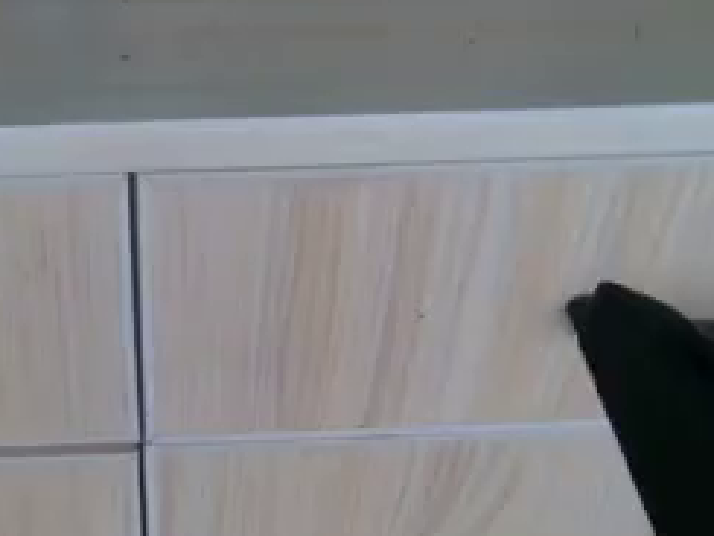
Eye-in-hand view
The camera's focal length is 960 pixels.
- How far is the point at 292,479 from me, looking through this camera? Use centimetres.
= 44.1
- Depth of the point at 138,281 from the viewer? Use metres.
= 0.345
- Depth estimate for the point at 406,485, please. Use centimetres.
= 46.1
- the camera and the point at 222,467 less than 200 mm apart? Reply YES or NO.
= NO
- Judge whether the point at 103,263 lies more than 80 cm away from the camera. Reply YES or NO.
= NO
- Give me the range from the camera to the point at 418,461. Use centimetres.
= 45.1
